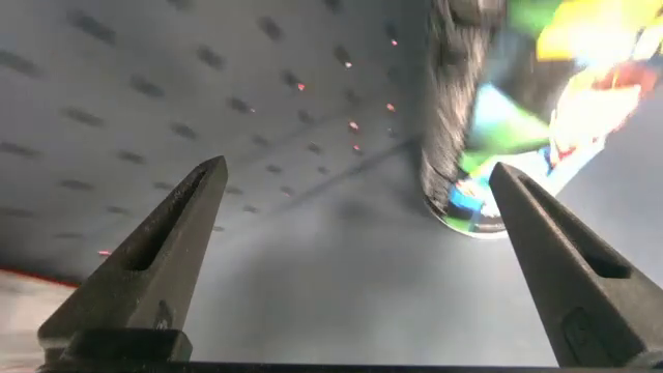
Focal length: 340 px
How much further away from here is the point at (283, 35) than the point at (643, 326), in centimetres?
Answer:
6.3 centimeters
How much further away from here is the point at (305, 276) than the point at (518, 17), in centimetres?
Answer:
11.6 centimeters
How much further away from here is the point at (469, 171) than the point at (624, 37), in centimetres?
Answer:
5.7 centimeters
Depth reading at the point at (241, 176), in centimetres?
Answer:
17.8 centimeters
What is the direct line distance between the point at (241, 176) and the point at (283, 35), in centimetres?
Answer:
7.8 centimeters
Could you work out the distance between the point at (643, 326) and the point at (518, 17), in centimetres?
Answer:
7.3 centimeters
